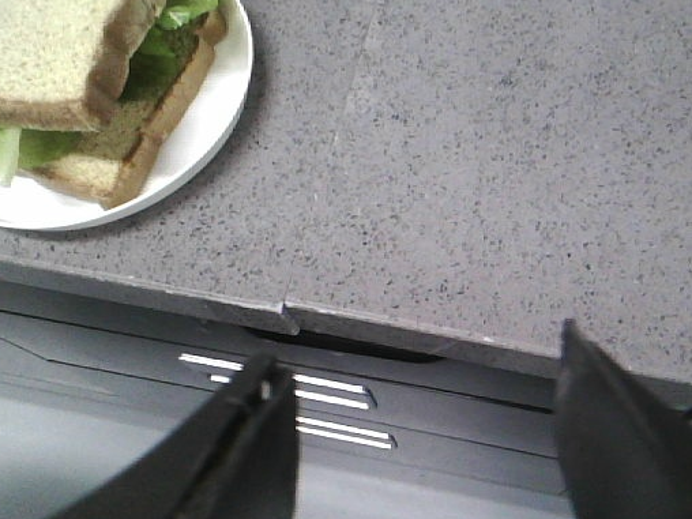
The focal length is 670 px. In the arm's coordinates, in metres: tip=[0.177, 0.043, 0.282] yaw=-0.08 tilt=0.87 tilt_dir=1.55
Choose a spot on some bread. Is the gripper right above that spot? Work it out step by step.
Bread: pixel (76, 7)
Where the gripper would land: (458, 506)
Offset right in the image ≈ -0.162 m
Offset up in the image ≈ 0.207 m
Image right, in the arm's axes = (cos(yaw), sin(yaw)) = (cos(-0.08), sin(-0.08)) = (0.997, -0.080)
Image up, in the arm's axes = (-sin(yaw), cos(yaw)) = (0.080, 0.997)
Move = offset right · image right + offset up · image up = -0.162 · (0.997, -0.080) + 0.207 · (0.080, 0.997) = (-0.145, 0.219) m
New position = tip + move = (0.177, 0.043) + (-0.145, 0.219) = (0.032, 0.262) m
Length of the move = √((-0.145)² + 0.219²) = 0.263 m
Lined up (within 0.02 m)? 0.263 ≥ 0.02, so no
